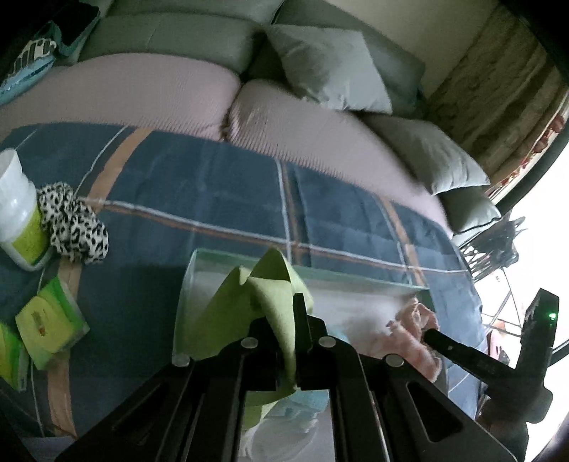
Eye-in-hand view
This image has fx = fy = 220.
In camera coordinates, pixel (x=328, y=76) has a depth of 0.49 meters.
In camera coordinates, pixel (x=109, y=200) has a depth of 0.16 meters.
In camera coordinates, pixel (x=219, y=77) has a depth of 0.48 meters.
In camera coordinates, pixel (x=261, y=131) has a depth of 0.36 meters.
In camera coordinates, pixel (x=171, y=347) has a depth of 0.13 meters.
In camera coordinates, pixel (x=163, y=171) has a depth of 0.20 meters.
